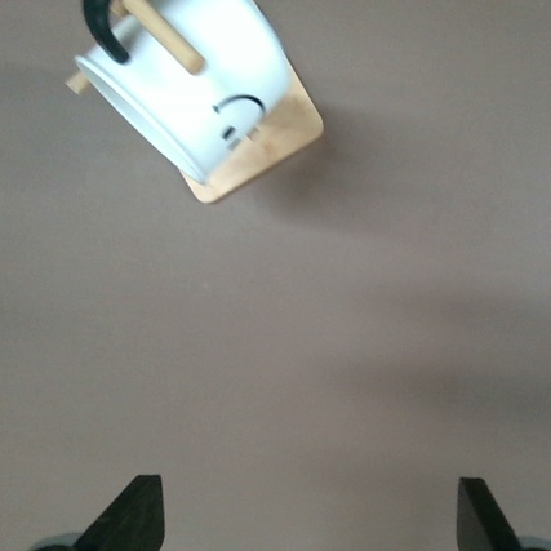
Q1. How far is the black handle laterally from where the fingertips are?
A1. Roughly 10.6 centimetres to the left.

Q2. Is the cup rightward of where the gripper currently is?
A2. no

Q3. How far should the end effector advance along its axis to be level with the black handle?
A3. I'd say 9.8 centimetres.

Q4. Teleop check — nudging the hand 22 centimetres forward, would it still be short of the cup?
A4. no

